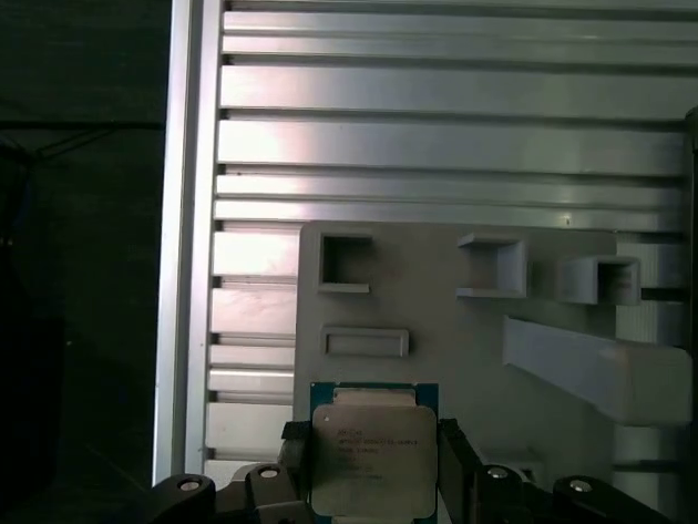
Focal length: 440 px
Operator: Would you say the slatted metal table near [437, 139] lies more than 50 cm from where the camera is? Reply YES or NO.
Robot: NO.
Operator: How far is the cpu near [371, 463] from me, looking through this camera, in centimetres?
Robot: Approximately 14.9 cm.
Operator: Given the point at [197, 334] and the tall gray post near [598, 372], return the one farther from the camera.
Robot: The point at [197, 334].
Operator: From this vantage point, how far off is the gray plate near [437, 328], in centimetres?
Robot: Approximately 29.8 cm.
